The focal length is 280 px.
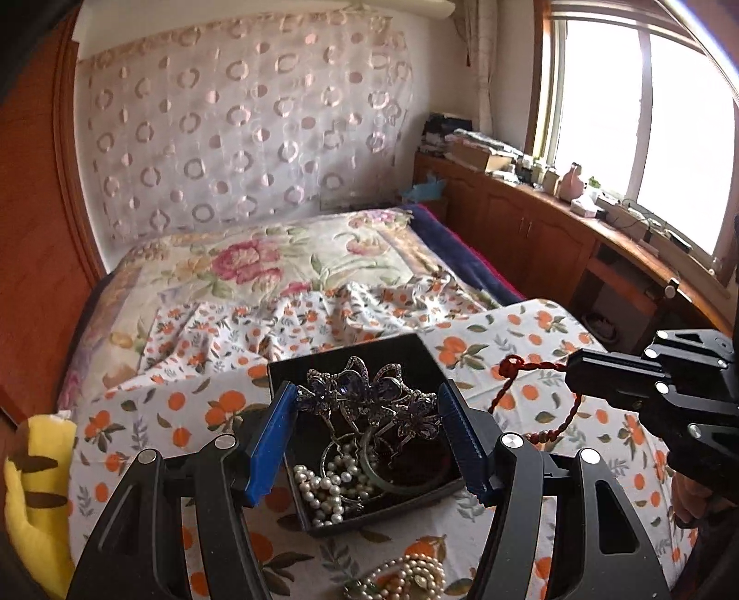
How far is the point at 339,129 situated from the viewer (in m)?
1.623

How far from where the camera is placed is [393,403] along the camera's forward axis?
0.376 ft

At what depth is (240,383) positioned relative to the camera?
25.4 centimetres

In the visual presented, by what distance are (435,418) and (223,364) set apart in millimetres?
509

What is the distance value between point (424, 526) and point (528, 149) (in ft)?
6.723

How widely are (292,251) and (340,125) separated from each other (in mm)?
1211

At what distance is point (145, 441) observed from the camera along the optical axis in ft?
0.609

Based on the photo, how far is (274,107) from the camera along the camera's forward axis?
1.374m

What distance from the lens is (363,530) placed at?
16.1 cm

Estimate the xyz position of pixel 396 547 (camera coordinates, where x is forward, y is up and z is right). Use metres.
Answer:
(0.150, -0.165, 0.020)

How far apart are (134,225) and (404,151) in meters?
2.047

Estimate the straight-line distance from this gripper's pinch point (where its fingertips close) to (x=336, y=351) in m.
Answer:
0.092

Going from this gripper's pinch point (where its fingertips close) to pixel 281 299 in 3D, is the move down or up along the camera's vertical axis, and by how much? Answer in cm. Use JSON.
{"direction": "up", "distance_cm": 7.6}

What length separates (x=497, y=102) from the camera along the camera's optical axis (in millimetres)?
1475

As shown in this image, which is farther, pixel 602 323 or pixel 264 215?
pixel 264 215

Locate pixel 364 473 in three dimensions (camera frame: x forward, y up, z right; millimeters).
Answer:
(181, -114, -3)

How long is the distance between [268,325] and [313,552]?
57.8 cm

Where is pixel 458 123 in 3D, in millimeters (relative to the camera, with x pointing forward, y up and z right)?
(1630, 1368, 646)

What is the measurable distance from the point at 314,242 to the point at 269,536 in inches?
40.41

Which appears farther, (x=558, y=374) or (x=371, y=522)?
(x=558, y=374)

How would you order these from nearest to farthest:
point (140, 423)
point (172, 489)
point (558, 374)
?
point (172, 489)
point (140, 423)
point (558, 374)

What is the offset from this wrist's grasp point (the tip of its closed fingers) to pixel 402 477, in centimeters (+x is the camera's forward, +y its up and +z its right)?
(5.3, -8.5, 2.5)

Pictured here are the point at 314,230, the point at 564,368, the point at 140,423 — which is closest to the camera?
the point at 564,368

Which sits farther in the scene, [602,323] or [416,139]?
[416,139]

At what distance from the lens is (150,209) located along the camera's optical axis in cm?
139.6

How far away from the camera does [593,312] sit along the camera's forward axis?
1.284 m

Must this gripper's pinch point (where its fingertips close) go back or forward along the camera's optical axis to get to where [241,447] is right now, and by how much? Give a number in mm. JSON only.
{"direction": "back", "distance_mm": 60}
